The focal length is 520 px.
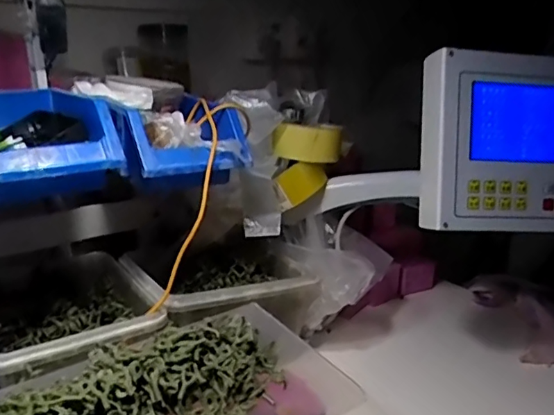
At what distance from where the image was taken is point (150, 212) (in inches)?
25.76

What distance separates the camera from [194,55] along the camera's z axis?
0.967 m

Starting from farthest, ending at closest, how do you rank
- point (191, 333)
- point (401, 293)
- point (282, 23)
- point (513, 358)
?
point (282, 23), point (401, 293), point (513, 358), point (191, 333)

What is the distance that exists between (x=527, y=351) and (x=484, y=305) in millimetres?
134

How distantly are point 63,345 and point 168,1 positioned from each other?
65.4 cm

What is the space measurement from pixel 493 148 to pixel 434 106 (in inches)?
3.11

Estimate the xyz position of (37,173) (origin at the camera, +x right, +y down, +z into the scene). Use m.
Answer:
(-0.187, -0.027, 0.404)

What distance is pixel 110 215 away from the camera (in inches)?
24.79

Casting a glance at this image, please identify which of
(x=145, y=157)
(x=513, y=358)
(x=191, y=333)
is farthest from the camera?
(x=513, y=358)

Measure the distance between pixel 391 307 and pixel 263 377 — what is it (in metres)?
0.405

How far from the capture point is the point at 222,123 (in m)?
0.542

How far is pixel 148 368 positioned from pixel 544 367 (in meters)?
0.528

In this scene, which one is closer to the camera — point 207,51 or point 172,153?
point 172,153

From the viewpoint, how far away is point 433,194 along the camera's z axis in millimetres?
528

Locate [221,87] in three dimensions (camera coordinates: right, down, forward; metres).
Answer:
(-0.107, -0.234, 1.004)

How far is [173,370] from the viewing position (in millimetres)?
392

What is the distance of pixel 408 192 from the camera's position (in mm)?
664

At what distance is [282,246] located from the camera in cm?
68.0

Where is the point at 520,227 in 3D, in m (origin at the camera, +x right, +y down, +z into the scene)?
(0.259, 0.022, 0.550)

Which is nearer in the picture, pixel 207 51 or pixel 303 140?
pixel 303 140

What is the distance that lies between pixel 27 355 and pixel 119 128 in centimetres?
21.7

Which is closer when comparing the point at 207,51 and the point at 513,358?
the point at 513,358

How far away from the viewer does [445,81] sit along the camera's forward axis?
0.504m
